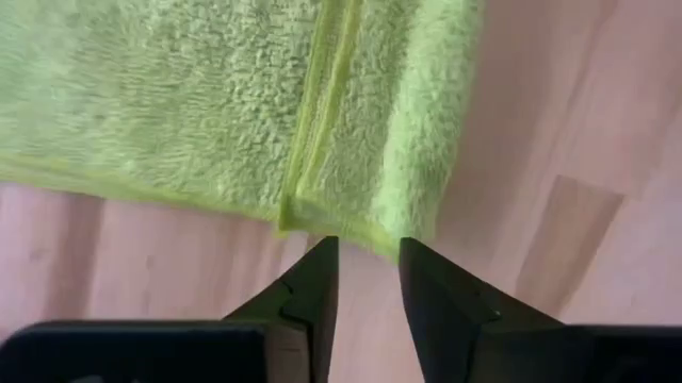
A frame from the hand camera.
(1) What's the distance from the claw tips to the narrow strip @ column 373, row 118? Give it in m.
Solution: 0.050
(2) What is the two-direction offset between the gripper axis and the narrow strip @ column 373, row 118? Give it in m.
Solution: right 0.001 and up 0.038
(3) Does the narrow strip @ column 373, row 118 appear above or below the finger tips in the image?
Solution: above
